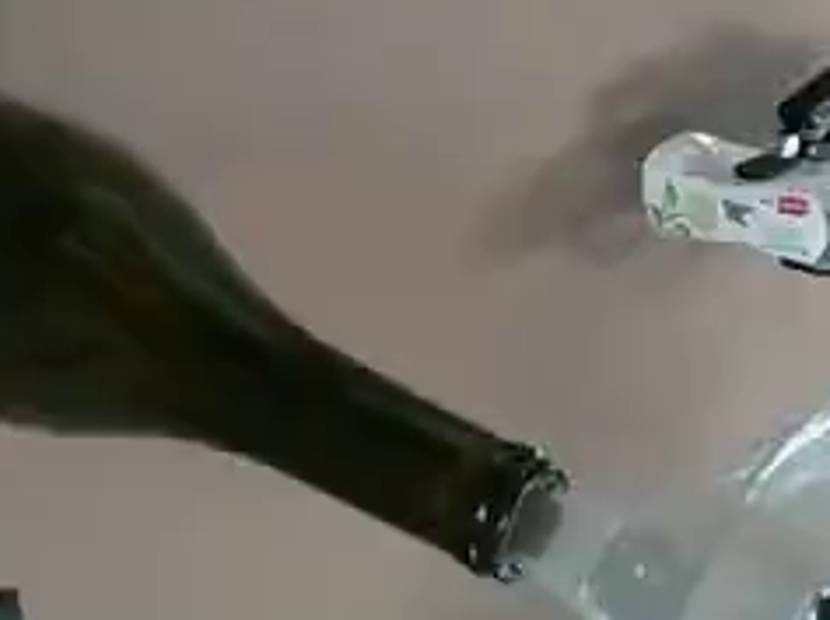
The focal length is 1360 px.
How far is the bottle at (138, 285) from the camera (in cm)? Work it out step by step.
Real size ≈ 6.6 cm
Opposite edges: (77, 429), (176, 197)
Size in pixels = sqrt((176 - 77)^2 + (429 - 197)^2) = 252 px
Depth = focal length * real size / size in pixels = 1360 * 6.6 / 252 = 35.6 cm
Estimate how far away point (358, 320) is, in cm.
72.0
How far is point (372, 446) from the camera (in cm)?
30.7
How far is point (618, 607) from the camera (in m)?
0.265
